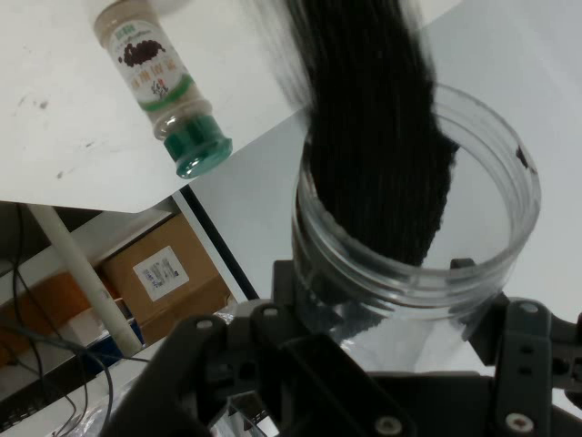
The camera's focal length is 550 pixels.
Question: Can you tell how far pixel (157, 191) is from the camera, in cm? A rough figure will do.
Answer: 72 cm

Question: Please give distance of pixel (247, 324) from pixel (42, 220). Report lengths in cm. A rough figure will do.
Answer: 108 cm

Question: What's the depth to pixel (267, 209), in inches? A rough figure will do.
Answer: 38 in

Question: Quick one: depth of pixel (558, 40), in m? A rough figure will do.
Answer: 0.78 m

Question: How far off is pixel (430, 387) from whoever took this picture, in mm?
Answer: 114 mm

